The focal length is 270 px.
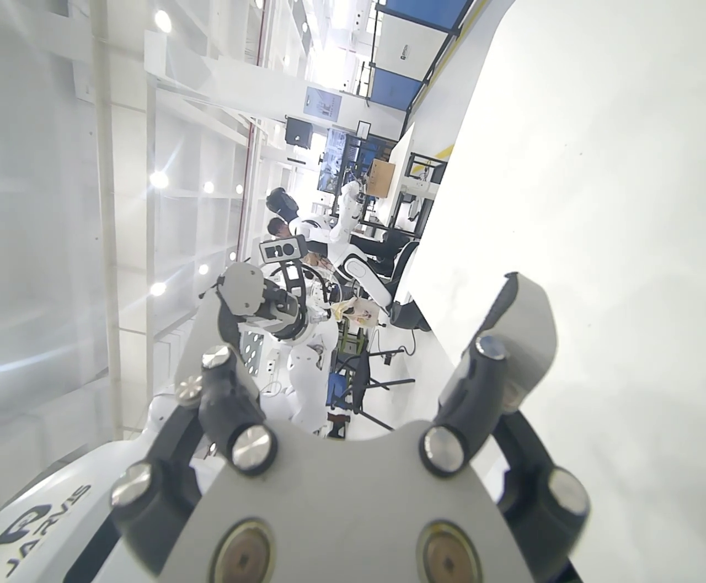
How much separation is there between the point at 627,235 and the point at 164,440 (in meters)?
0.277

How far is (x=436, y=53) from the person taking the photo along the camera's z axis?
10.760ft

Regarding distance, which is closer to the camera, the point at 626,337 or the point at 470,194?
the point at 626,337

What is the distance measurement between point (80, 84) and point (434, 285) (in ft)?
15.287

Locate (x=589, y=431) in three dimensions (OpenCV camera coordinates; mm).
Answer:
(155, 102, 168)

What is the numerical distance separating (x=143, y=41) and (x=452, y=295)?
466.8 centimetres

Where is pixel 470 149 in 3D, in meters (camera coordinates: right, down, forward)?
(0.217, -0.251, 0.481)

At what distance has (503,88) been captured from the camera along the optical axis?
1.348 ft

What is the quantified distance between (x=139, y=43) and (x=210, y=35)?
1.690 metres

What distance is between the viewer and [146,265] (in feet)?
11.442

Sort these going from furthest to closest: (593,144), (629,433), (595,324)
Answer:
1. (593,144)
2. (595,324)
3. (629,433)

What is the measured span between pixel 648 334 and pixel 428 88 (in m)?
4.841

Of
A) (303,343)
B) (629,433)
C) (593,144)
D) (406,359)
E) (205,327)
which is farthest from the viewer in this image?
(406,359)

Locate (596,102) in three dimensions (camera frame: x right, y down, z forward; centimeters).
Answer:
(21.7, -16.2, 22.7)

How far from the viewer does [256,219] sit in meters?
5.940

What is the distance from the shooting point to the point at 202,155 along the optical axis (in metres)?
4.371

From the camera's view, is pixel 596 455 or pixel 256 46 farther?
pixel 256 46

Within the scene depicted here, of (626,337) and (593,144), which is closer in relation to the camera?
(626,337)

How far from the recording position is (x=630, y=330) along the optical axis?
160 mm

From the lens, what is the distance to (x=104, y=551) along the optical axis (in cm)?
23.6

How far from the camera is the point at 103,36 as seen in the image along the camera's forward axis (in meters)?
2.806

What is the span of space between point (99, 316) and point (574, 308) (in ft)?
16.743

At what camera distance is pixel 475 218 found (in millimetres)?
393
